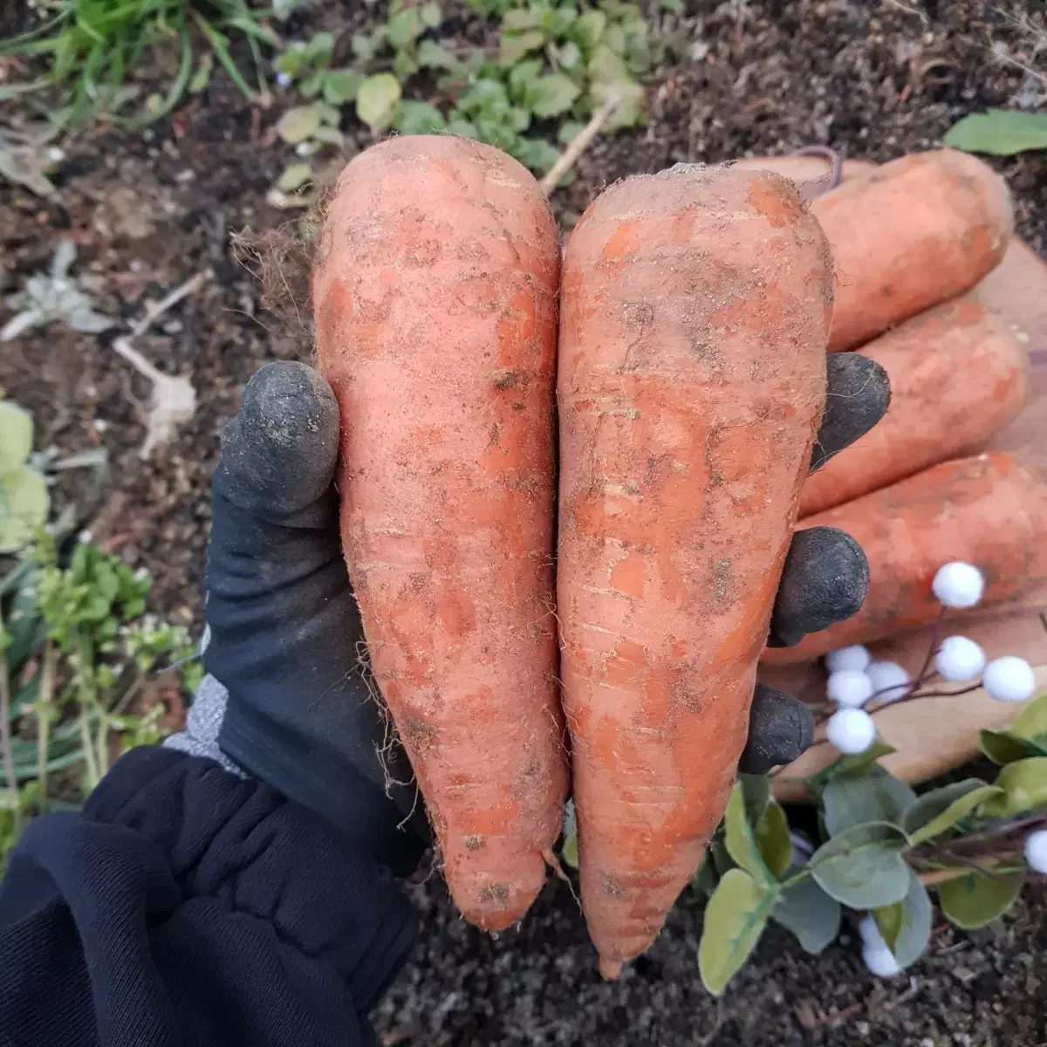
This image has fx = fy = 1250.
Prompt: Compute the depth of the green leaf located at (x=732, y=927) in camera coordinates. Reply in plain English.
Response: Close to 33.1 cm.

Prompt: What's the as-the-crow-flies distance from the dirty carrot located at (x=676, y=504) to the black glove located at (x=319, y=619)? Reply in plain English.
Response: About 9.7 cm.

Prompt: am i right that the dirty carrot located at (x=676, y=504) is further from camera than the black glove
(yes/no)
Response: No

Prompt: Estimate the distance between the camera and the dried twig located at (x=163, y=384). Reply in plain English.
Response: About 43.2 cm from the camera.

Prompt: Order the spot at pixel (x=32, y=67) and the glove fingertip located at (x=279, y=441) by distance to the camera: which is closest? Reply in plain English.
Response: The glove fingertip located at (x=279, y=441) is closer to the camera.

Prompt: Between the glove fingertip located at (x=279, y=441) and the dried twig located at (x=163, y=384), what's the distance? Reply in plain English.
Response: That's roughly 18.7 cm.

Prompt: From where this photo was taken, how far away is the spot at pixel (x=769, y=189)? Reply in plain English.
Response: Close to 26.3 cm.

